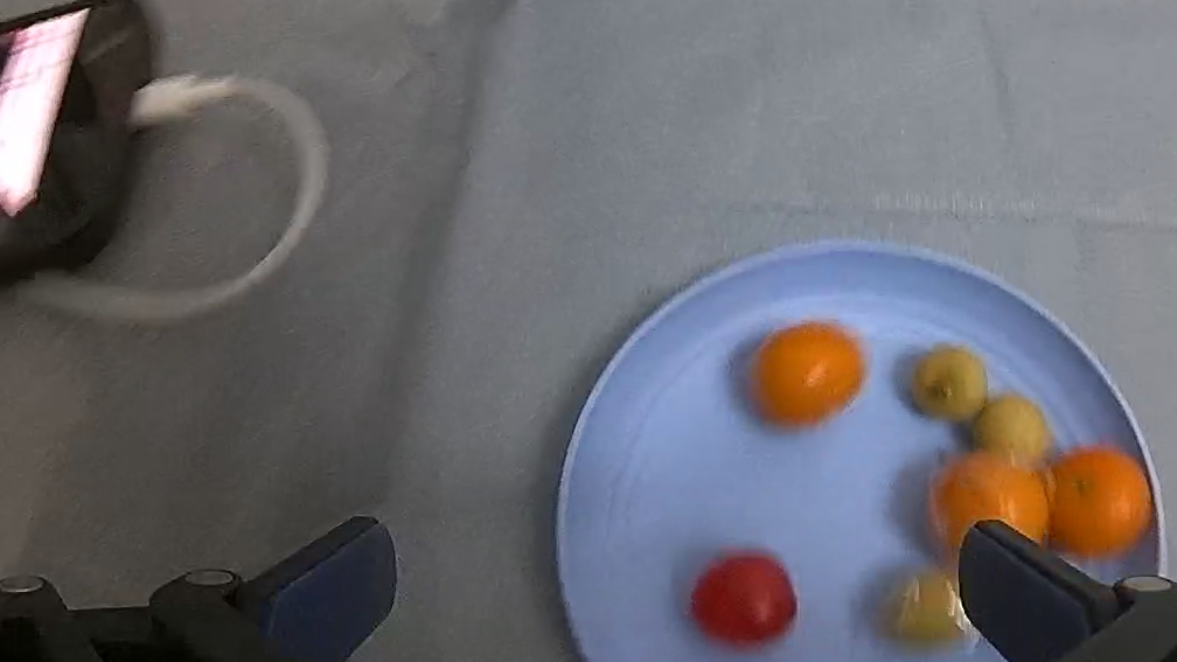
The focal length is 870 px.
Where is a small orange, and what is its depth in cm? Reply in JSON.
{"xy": [808, 371], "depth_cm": 26.7}
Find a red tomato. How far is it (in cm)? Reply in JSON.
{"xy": [743, 598], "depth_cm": 23.8}
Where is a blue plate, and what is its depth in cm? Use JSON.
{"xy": [678, 476], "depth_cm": 27.3}
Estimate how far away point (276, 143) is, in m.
0.186
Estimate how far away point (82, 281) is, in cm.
15.0
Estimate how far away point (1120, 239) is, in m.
0.329
